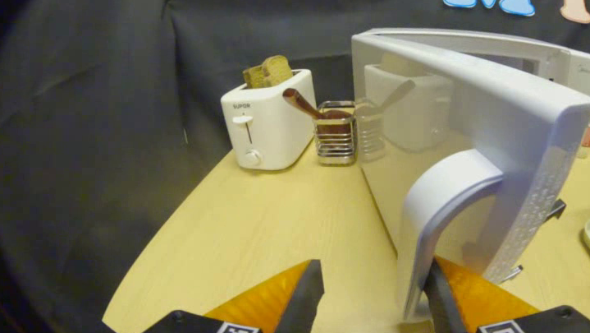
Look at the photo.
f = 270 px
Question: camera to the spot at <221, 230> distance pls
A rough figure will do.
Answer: 39 cm.

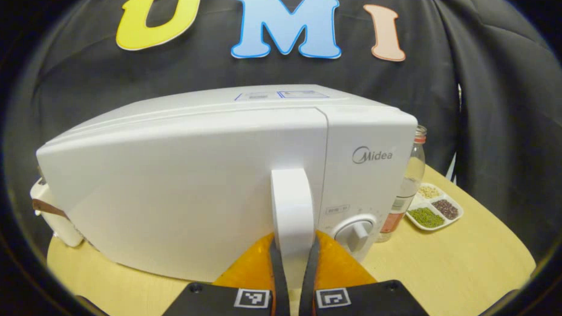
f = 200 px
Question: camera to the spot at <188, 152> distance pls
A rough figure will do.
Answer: 10 cm.

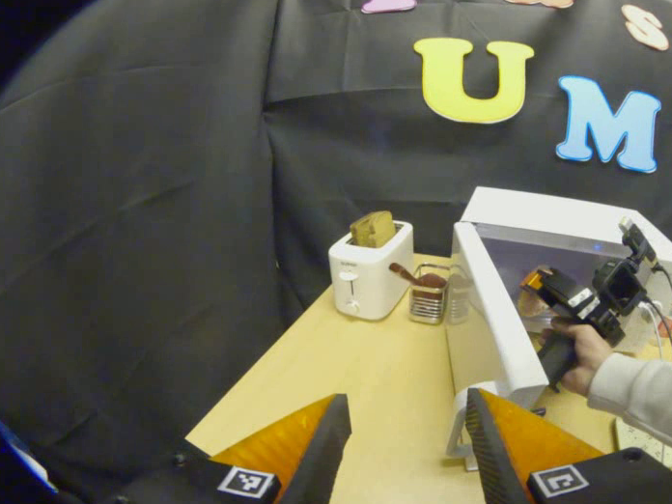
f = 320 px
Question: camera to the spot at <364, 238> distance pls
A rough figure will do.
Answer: 67 cm.

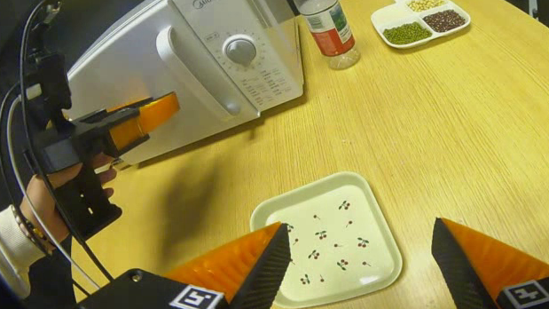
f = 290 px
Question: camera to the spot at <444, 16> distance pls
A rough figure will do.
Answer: 35 cm.

